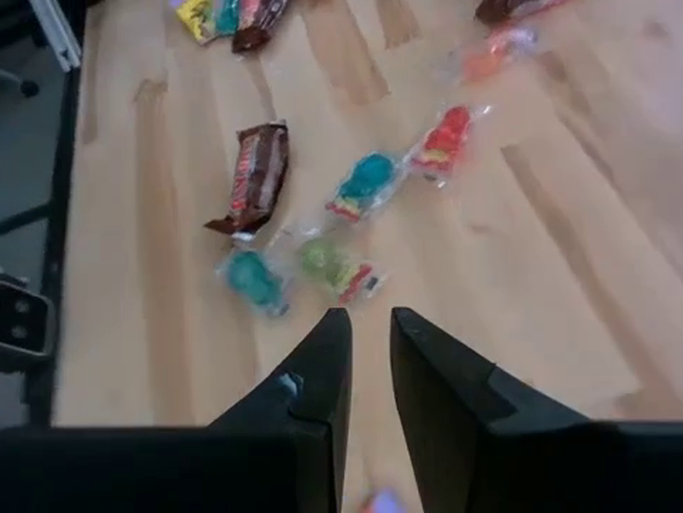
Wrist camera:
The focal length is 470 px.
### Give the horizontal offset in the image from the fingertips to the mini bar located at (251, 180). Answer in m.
0.069 m to the left

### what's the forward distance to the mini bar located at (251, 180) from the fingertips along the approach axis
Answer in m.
0.210 m

